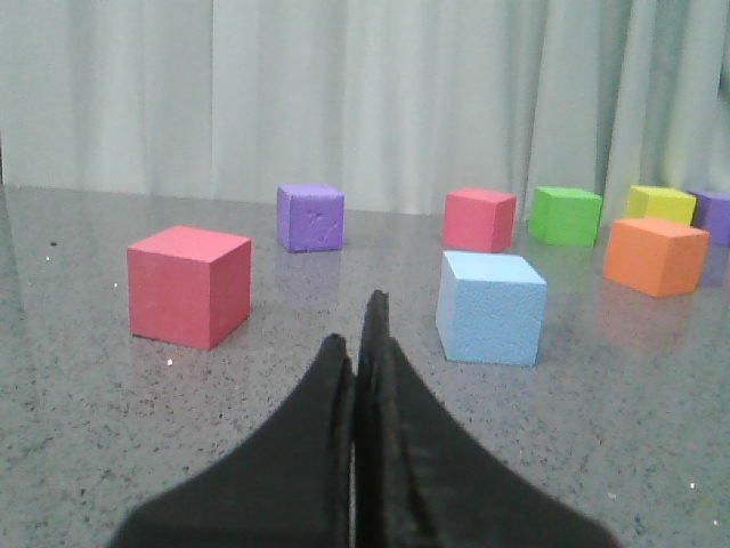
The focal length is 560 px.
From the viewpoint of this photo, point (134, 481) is 0.249 m away.
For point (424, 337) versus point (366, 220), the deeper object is point (366, 220).
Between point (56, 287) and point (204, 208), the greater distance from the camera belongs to point (204, 208).
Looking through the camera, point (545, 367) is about 0.379 m away.
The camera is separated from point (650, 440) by 0.305 m.
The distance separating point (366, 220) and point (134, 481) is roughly 0.519 m.
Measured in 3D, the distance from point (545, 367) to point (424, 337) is 0.085 m.
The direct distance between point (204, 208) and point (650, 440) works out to 0.595 m.
